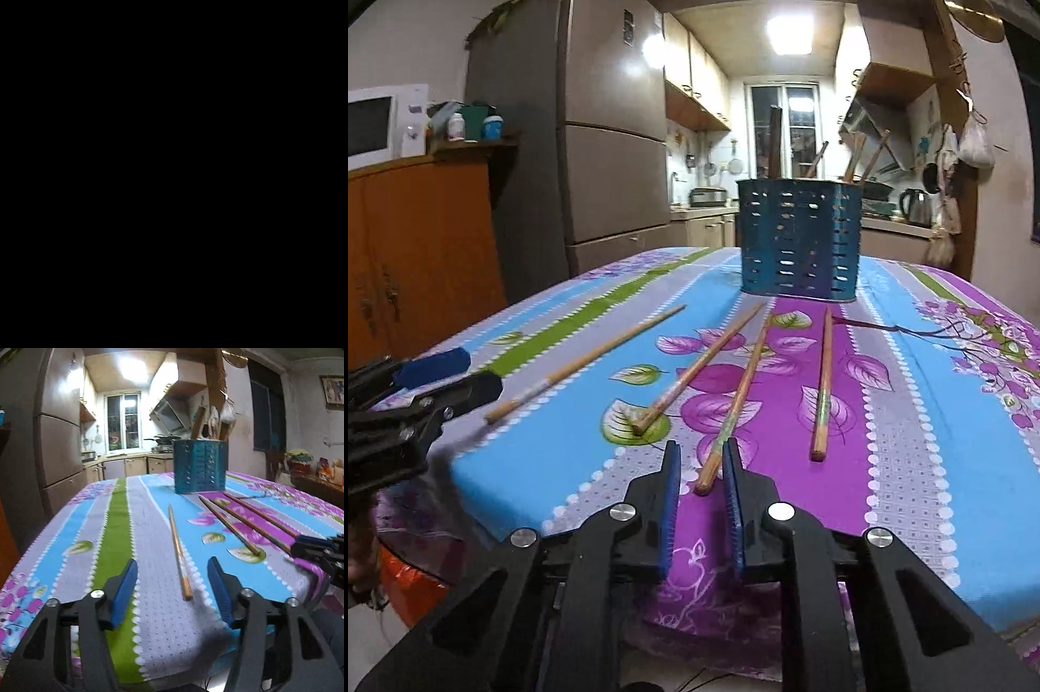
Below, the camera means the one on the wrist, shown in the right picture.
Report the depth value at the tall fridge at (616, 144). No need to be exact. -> about 87 cm
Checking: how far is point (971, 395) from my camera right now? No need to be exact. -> about 17 cm
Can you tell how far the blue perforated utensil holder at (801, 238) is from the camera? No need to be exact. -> about 35 cm
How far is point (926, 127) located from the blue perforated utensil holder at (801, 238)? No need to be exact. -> about 190 cm
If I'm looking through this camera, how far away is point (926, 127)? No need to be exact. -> about 122 cm
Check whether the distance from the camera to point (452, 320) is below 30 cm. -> nope
